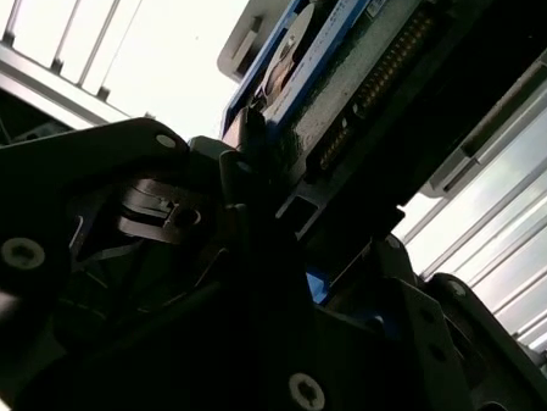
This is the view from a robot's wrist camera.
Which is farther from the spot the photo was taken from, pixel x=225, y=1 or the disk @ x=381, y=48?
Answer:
pixel x=225, y=1
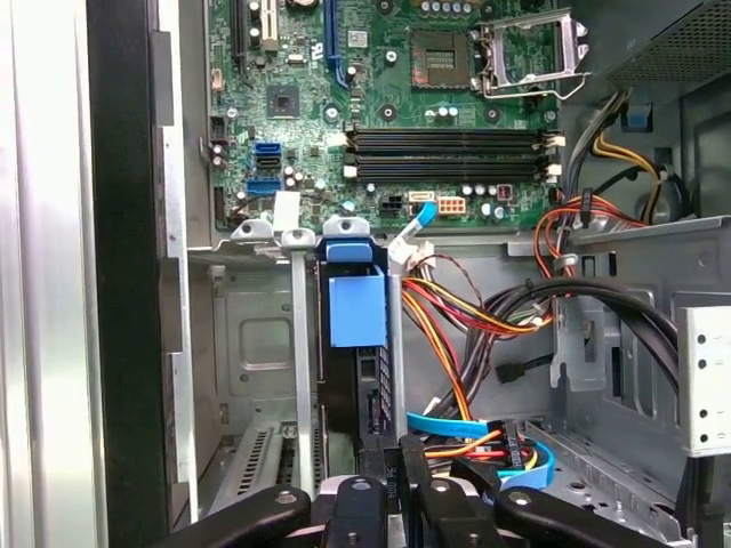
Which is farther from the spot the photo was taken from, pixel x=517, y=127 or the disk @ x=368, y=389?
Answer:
pixel x=517, y=127
